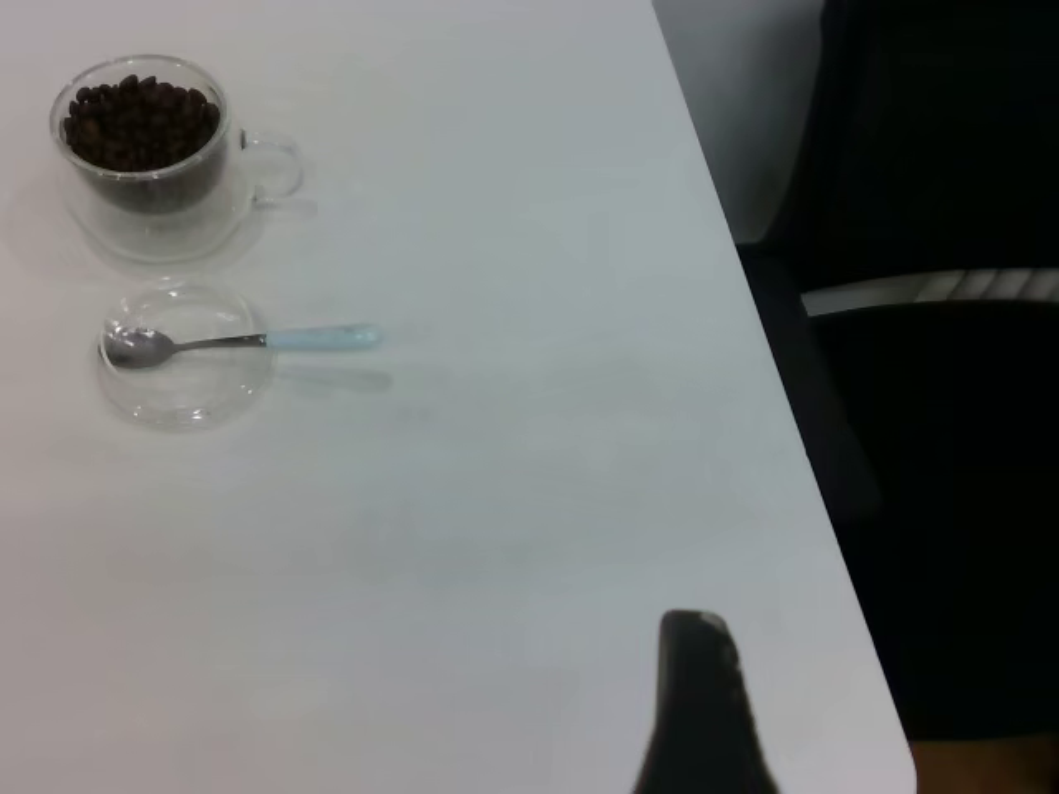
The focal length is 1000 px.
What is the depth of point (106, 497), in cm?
48.7
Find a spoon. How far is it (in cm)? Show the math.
Pixel: (129, 348)
Edges: (101, 347), (376, 345)
Span in the image = sqrt((376 - 101)^2 + (347 - 345)^2) = 275 px
Real span: about 13.9 cm
Depth = focal length * real span / span in the image = 1000 * 13.9 / 275 = 50.5 cm
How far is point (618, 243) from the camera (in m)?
0.60
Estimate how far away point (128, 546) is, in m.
0.48
